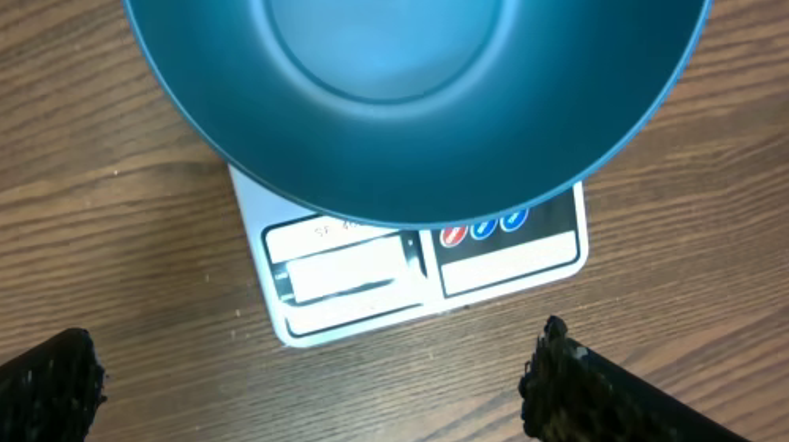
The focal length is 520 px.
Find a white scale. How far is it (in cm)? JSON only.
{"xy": [356, 278], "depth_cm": 23.2}
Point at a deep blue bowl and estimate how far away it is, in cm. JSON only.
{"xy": [419, 48], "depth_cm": 20.5}
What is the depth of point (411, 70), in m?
0.20
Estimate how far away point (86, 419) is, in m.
0.09
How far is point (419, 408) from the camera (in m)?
0.26
